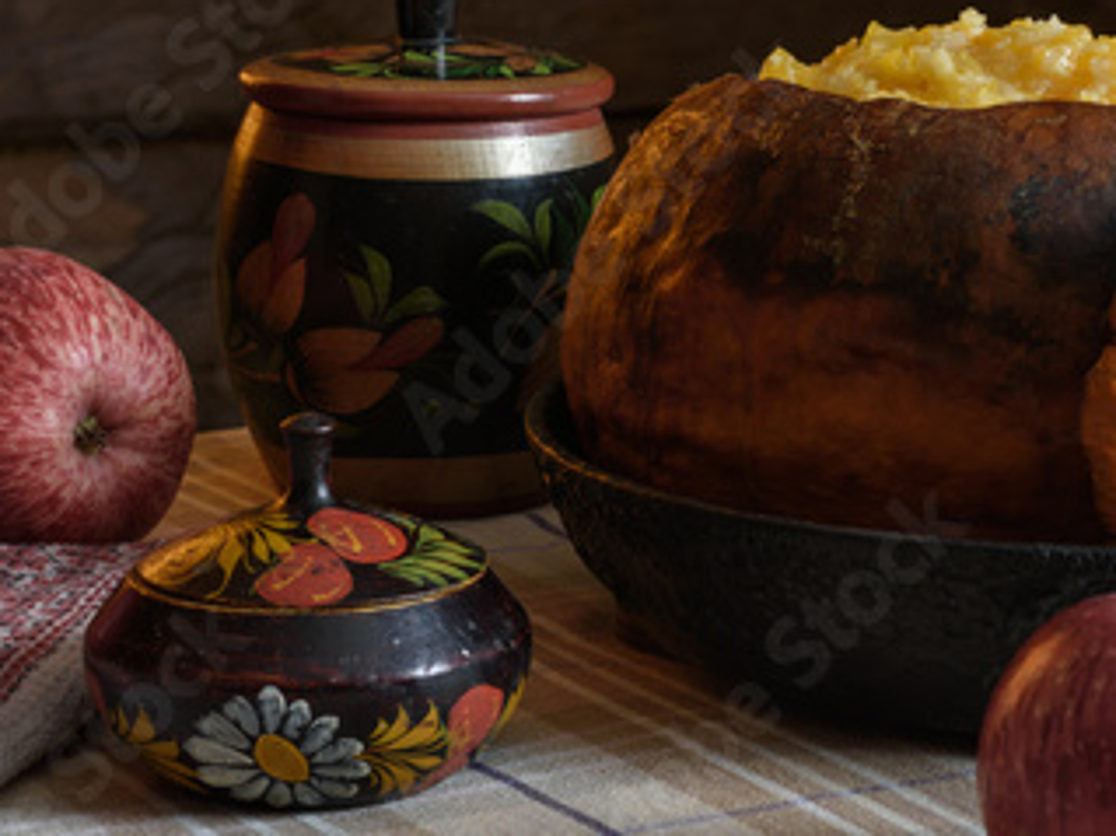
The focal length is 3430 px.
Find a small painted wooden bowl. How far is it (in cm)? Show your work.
Location: (309, 648)
Endpoints: (85, 662), (530, 638)
Size in pixels = √((530 - 85)² + (662 - 638)²) = 446 px
Real size ≈ 8.7 cm
Depth = focal length · real size / size in pixels = 3430 · 8.7 / 446 = 66.9 cm
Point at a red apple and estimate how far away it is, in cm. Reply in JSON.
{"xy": [50, 397], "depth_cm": 80.3}
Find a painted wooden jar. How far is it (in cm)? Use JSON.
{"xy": [407, 250], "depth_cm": 85.3}
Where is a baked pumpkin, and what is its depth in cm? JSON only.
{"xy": [872, 302], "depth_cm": 69.7}
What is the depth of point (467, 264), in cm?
85.7
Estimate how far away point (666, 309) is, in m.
0.73
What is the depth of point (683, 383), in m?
0.72
